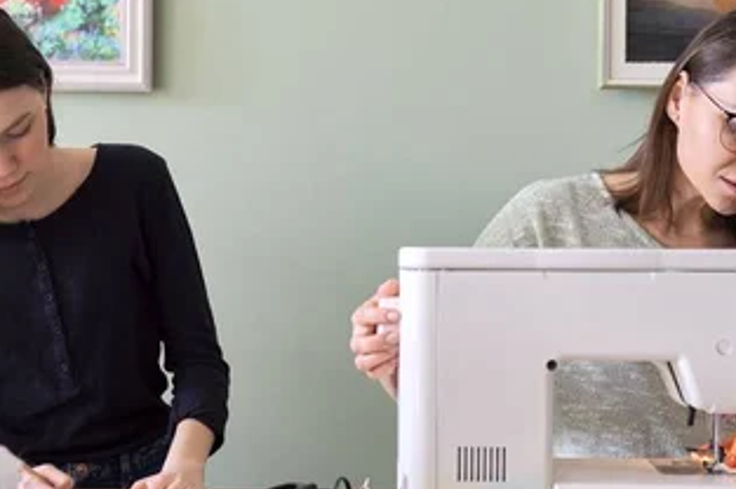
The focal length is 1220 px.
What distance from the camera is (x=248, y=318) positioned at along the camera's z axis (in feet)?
6.98

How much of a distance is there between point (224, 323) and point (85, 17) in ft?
1.88

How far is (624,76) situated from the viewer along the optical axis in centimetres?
210

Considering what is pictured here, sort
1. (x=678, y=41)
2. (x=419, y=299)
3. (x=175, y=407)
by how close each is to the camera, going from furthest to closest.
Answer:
(x=678, y=41) → (x=175, y=407) → (x=419, y=299)

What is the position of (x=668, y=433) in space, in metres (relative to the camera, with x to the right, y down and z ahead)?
(0.42, 0.26, 1.70)

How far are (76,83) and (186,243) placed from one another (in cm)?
49

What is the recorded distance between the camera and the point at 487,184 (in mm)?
2119

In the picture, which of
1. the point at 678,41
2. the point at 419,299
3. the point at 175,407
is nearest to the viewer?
the point at 419,299

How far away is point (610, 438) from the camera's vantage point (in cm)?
169

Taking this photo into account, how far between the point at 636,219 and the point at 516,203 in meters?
0.17

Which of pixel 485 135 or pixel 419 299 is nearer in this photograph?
pixel 419 299

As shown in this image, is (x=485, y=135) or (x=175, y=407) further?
(x=485, y=135)

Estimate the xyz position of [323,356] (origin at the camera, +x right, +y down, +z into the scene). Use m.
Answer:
(-0.08, 0.20, 2.13)

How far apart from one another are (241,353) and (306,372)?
0.39 ft

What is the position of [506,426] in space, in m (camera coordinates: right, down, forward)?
(0.13, 0.18, 1.18)

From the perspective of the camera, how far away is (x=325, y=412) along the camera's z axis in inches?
84.1

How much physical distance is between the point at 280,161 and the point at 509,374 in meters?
1.01

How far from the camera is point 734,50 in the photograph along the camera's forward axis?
153 centimetres

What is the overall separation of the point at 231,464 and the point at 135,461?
1.58ft

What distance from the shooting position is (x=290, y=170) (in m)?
2.12

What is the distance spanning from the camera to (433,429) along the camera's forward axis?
46.5 inches

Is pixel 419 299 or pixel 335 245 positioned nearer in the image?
pixel 419 299

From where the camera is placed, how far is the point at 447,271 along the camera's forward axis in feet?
3.87
